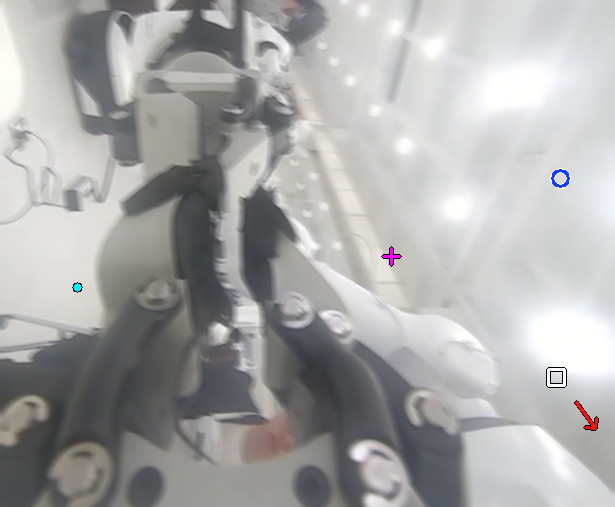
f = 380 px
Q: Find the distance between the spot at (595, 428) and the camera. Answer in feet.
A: 14.7
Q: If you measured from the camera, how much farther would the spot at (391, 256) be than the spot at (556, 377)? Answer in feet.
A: 5.2
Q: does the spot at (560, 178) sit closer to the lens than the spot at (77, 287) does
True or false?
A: false
